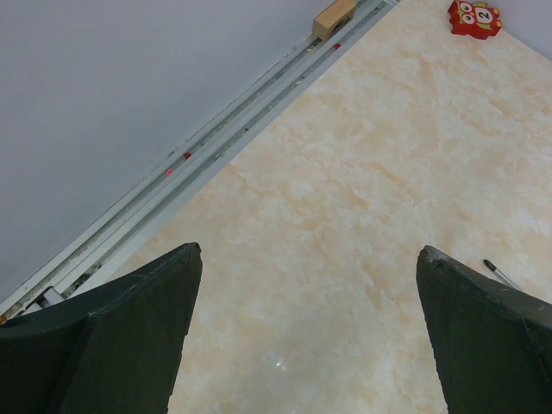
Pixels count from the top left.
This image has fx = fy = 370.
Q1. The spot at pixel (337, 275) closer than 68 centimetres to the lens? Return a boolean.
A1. True

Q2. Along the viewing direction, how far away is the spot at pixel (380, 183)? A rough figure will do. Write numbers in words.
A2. Forty-two centimetres.

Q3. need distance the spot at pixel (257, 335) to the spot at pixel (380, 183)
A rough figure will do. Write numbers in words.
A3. Twenty-one centimetres.

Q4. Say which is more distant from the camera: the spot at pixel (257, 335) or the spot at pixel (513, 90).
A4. The spot at pixel (513, 90).

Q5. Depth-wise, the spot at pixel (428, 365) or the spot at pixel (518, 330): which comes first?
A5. The spot at pixel (518, 330).

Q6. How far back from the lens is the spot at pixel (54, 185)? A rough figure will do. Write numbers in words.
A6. Thirty-five centimetres.

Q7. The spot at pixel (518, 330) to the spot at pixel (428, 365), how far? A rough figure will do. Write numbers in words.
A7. Thirty-two centimetres.

